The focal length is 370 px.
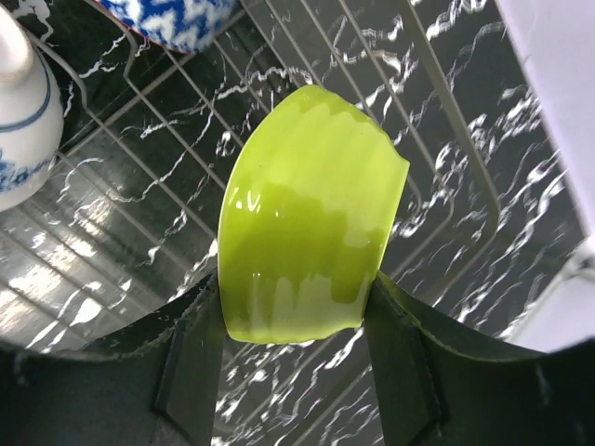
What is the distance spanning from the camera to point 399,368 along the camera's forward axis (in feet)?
0.301

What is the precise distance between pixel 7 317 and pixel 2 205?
0.388 ft

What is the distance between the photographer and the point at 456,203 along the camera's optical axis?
0.389 m

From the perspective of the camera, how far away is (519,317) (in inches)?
19.08

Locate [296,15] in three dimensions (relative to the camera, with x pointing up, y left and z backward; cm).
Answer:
(16.2, 0.4, -27.6)

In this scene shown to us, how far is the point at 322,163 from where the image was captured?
11.4 cm

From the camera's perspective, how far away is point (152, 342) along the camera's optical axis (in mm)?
75

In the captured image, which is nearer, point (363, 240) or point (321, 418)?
point (363, 240)

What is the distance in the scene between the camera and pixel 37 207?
23.9 centimetres

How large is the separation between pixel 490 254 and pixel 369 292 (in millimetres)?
365

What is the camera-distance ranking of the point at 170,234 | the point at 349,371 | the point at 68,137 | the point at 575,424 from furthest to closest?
the point at 349,371 → the point at 170,234 → the point at 68,137 → the point at 575,424

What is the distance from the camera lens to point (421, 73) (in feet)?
1.092

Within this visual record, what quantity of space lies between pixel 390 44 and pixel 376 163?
0.242 metres

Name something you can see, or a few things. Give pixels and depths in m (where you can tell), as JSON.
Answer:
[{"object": "rack wires", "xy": [388, 92]}, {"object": "lime green bowl", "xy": [307, 242], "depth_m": 0.112}]

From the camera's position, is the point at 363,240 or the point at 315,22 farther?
the point at 315,22

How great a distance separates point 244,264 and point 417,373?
0.197 ft

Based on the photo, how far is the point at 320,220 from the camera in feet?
0.365

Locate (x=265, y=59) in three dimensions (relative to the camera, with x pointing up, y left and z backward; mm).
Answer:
(127, 27, -274)
